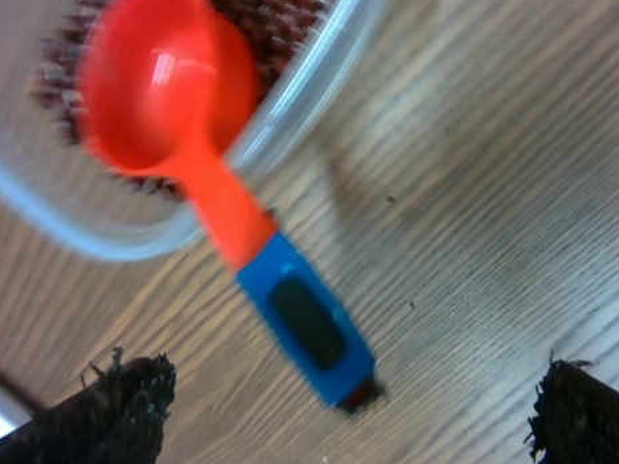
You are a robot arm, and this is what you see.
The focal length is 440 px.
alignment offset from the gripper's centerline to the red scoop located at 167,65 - left by 7 centimetres; up by 6 centimetres
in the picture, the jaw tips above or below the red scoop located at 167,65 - below
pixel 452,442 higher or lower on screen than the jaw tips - lower
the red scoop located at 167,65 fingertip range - 14 centimetres
